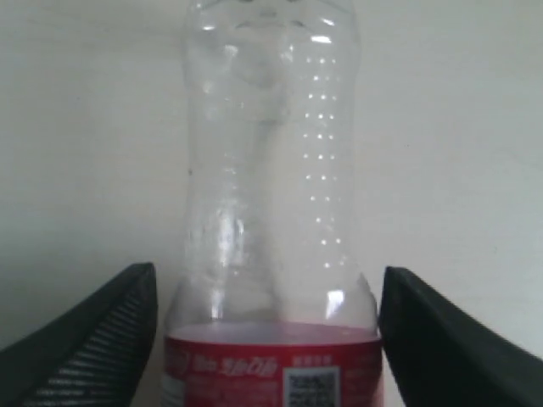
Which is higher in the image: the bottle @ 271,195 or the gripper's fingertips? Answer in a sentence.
In the image, the bottle @ 271,195 appears higher than the gripper's fingertips.
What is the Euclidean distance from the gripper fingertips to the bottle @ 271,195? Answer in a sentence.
The bottle @ 271,195 lies roughly 2.2 inches from the fingertips.
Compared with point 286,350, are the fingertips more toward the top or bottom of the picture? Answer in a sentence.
The fingertips are nearer the top of the picture than point 286,350.
